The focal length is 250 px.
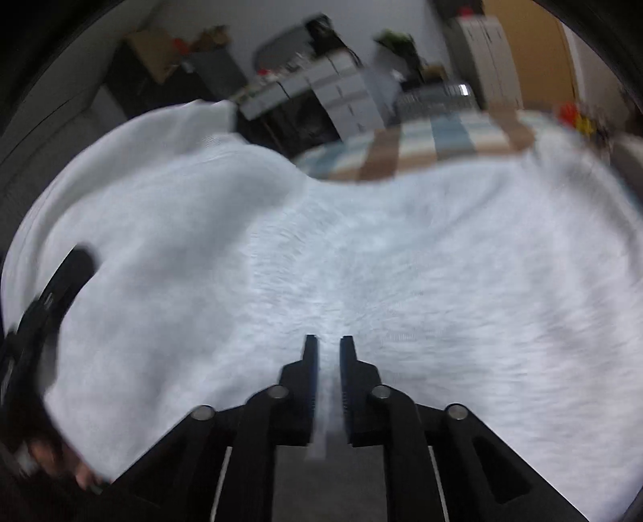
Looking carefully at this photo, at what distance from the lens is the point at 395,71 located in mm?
1298

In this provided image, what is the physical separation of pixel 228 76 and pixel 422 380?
2369 millimetres

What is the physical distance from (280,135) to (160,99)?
1261mm

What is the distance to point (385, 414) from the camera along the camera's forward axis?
0.228ft

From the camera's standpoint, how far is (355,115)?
4.526ft

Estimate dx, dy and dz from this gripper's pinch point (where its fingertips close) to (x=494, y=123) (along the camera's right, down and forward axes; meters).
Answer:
(0.298, -0.317, 0.178)

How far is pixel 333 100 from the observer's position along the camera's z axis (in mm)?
1315

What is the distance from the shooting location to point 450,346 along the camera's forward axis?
0.437ft

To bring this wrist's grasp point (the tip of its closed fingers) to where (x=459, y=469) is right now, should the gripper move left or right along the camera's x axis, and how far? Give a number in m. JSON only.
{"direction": "right", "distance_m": 0.034}

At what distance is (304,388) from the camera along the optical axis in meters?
0.084

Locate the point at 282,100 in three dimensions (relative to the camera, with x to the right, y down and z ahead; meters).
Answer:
(-0.320, -1.222, 1.366)

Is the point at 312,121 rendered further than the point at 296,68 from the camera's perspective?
Yes

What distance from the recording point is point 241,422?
0.197 ft

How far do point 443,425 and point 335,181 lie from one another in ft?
1.217

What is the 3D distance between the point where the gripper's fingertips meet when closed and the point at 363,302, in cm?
5.4

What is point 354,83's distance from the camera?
118.5 centimetres

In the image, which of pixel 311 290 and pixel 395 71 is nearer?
pixel 311 290

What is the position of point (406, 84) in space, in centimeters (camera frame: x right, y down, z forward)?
(45.7, -113.2, 107.2)

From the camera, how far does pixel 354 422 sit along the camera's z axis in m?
0.069

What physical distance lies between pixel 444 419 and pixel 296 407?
0.161 feet

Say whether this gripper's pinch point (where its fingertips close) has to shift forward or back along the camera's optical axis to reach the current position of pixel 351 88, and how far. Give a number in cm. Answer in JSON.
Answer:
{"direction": "forward", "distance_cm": 109.0}

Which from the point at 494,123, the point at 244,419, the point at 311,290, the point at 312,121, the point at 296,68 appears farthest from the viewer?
the point at 312,121

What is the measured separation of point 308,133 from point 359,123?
1.375 feet

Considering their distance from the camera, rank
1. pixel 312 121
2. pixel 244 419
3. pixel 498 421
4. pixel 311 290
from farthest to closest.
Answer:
pixel 312 121 → pixel 311 290 → pixel 498 421 → pixel 244 419

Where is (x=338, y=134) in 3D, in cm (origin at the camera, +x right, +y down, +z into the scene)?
(6.8, -104.2, 158.9)
